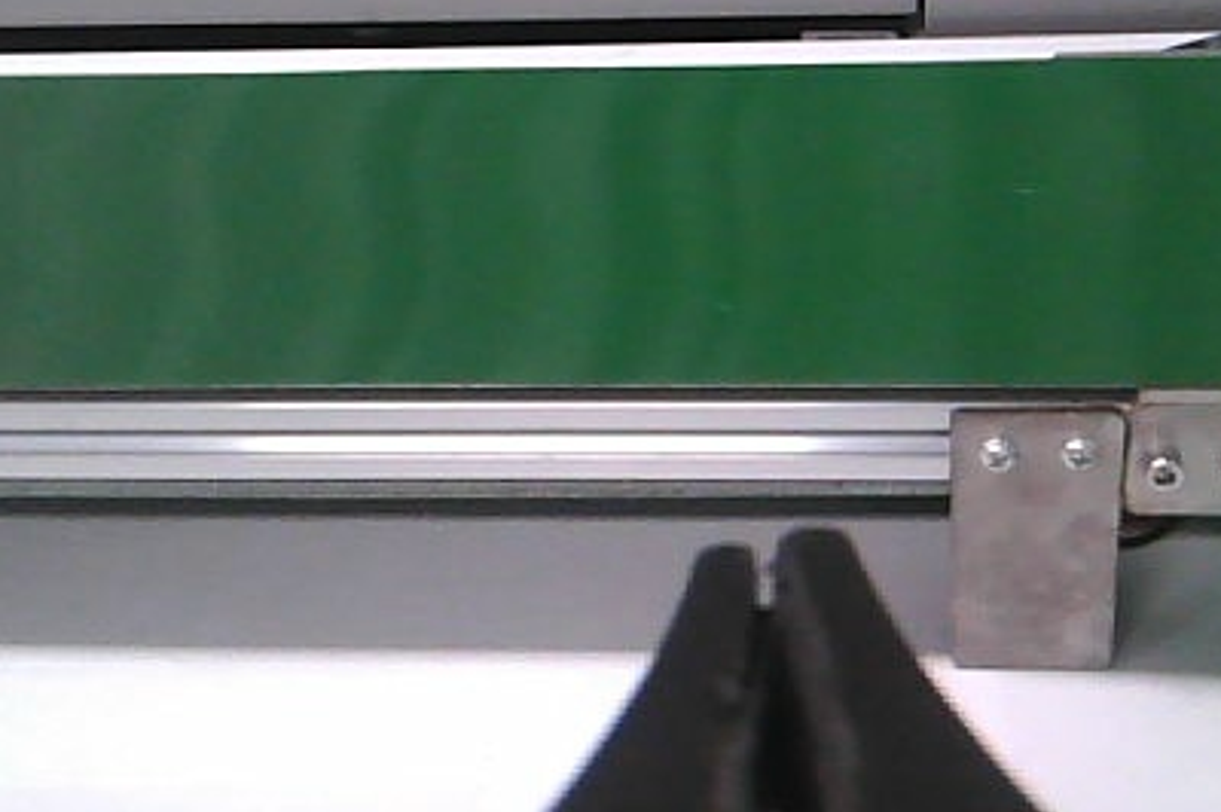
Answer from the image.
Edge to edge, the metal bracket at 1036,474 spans 33 millimetres.
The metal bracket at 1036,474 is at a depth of 295 millimetres.
